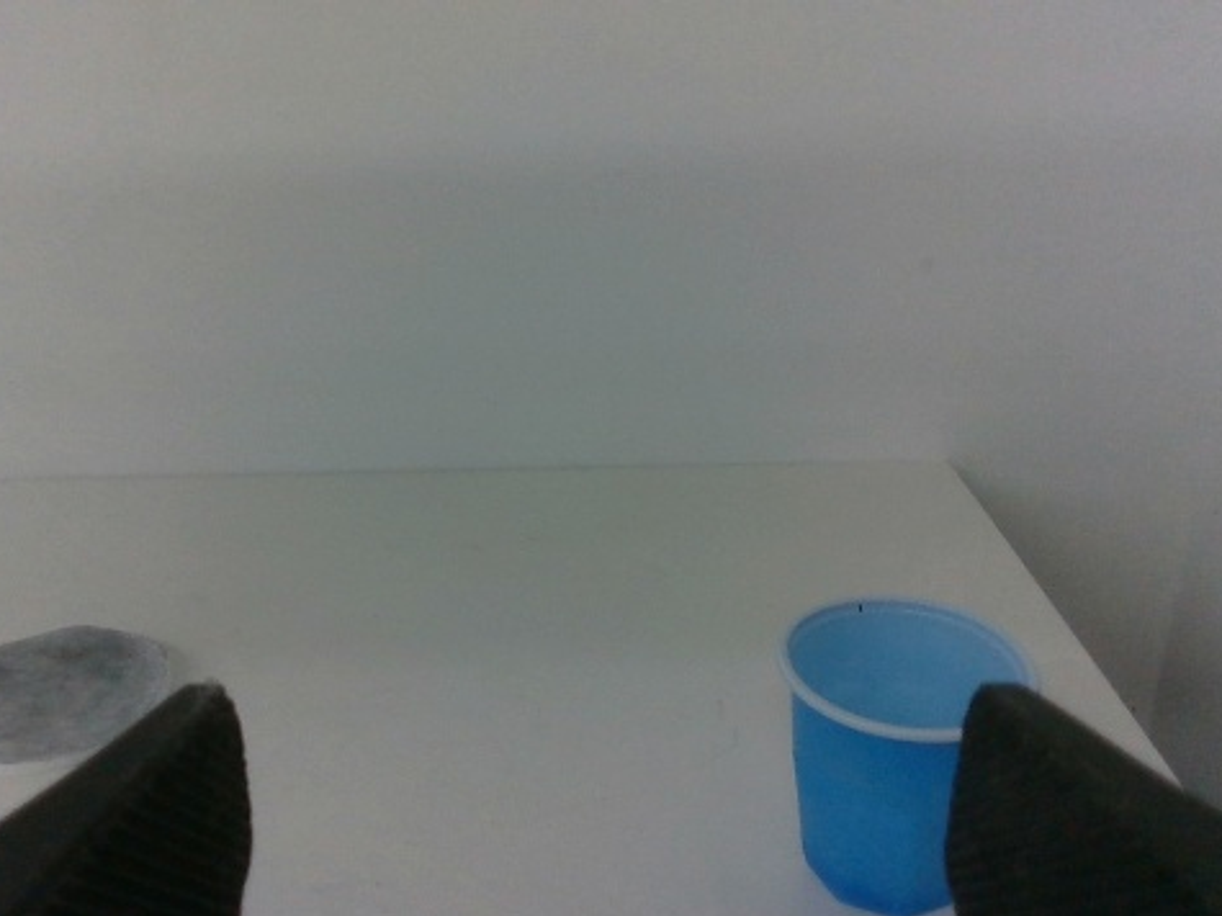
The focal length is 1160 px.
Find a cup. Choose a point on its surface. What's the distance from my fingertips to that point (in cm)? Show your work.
Where the fingertips would meet: pixel (594, 783), depth ≈ 11.9 cm
Cup: pixel (886, 659), depth ≈ 36.1 cm
Ahead = object depth - fingertip depth = 36.1 - 11.9 = 24.2 cm
Right of the fingertips ≈ 10.5 cm
Down from the fingertips ≈ 2.7 cm
Distance = √(ahead² + right² + down²) = √(24.2² + 10.5² + 2.7²) = 26.5 cm
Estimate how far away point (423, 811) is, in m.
0.395
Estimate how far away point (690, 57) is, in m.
0.562
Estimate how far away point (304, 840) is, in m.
0.384
